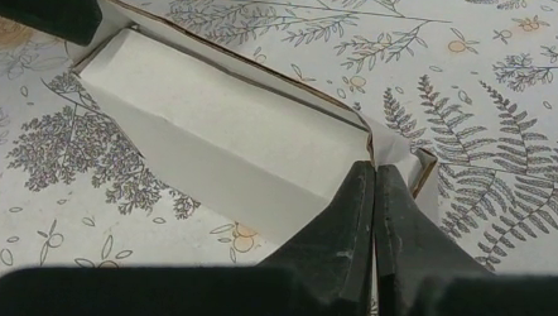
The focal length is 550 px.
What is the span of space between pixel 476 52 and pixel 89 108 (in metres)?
0.205

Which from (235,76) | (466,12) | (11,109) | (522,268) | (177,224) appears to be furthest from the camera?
(11,109)

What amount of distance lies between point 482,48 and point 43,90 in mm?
237

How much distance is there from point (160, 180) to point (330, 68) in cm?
9.9

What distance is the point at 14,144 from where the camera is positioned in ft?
0.991

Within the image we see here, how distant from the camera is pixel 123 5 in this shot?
0.194 m

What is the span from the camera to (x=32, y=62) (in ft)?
1.097

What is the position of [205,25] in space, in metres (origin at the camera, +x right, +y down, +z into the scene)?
(-0.041, -0.076, 0.321)

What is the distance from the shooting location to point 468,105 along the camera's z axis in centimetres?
25.3

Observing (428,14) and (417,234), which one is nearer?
(417,234)

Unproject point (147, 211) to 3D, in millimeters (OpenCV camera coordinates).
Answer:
(-58, 23, 263)

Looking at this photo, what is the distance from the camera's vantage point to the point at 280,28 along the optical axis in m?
0.308

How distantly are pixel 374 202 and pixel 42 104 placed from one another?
0.817 ft

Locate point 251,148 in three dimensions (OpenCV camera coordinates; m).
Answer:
(-0.008, -0.003, 0.171)

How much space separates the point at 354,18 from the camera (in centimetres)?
30.1

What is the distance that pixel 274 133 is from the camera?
0.560 ft

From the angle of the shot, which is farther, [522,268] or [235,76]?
[522,268]

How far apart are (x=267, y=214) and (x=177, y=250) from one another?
0.198 feet

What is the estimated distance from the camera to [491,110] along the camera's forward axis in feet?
0.816

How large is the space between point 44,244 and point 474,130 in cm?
19.9

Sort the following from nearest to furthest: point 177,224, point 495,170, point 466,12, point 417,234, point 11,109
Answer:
point 417,234, point 495,170, point 177,224, point 466,12, point 11,109

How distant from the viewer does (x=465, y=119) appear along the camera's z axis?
0.249 meters

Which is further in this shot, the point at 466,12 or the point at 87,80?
the point at 466,12
